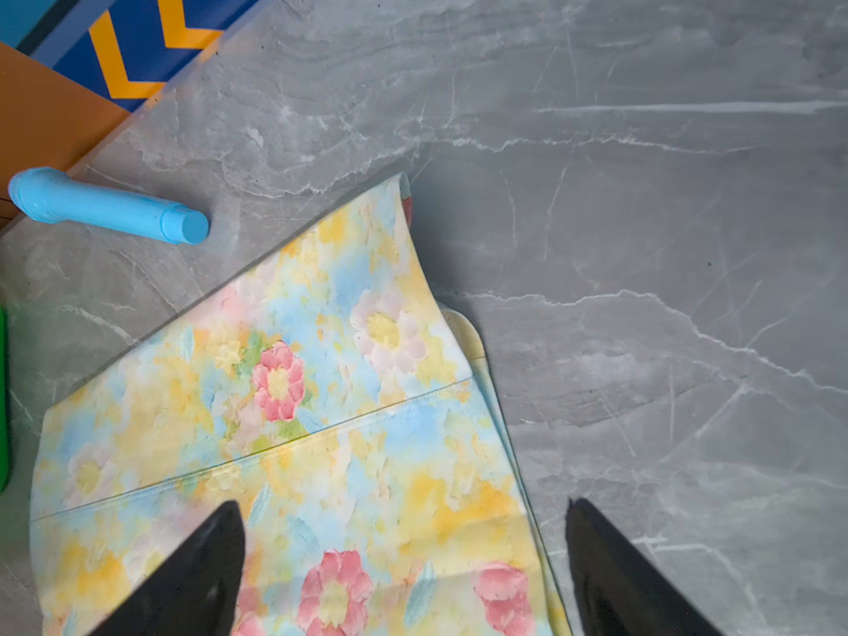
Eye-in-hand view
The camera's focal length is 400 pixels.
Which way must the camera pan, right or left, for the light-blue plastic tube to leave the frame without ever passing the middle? Right.
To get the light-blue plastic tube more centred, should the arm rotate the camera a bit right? No.
